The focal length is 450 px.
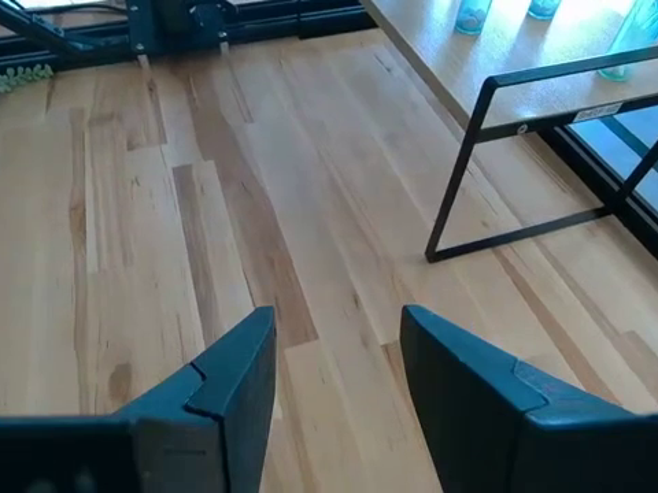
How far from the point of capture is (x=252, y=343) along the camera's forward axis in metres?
0.081

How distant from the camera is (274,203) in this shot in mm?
433

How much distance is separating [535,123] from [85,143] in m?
0.438

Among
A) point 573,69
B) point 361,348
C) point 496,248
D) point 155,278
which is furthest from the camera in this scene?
point 496,248

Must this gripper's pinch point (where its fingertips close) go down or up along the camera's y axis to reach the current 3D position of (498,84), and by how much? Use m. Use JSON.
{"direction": "up", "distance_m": 0.112}

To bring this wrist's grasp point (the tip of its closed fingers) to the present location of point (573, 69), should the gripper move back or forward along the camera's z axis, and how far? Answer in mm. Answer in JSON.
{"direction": "forward", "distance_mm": 167}

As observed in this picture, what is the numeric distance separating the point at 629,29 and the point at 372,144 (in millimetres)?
245

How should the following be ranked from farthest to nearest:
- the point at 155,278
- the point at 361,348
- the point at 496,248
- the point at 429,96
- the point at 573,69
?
the point at 429,96, the point at 496,248, the point at 155,278, the point at 361,348, the point at 573,69

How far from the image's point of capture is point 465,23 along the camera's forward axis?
355mm

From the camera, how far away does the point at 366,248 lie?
40.8cm

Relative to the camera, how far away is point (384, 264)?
39.8 cm

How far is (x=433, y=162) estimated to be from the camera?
482mm

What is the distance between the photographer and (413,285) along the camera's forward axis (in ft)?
1.271

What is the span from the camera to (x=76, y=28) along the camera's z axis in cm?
57.4

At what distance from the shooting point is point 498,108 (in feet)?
0.974

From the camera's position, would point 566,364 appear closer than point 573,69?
No

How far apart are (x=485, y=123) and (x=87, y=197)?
366mm

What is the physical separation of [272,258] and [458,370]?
32.7 centimetres

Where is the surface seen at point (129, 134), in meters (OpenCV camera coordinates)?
(-0.223, -0.125, 0.481)

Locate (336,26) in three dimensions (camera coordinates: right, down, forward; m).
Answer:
(0.010, -0.313, 0.631)

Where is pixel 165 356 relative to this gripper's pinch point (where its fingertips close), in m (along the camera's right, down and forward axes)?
(-0.130, 0.066, 0.224)

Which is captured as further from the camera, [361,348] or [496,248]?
[496,248]

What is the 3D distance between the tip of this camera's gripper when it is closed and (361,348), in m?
0.249

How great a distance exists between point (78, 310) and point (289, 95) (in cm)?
34.0

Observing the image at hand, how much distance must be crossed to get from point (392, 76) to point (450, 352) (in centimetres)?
55.0

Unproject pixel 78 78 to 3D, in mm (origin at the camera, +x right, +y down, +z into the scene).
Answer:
(-315, -211, 537)

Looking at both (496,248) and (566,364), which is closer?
(566,364)
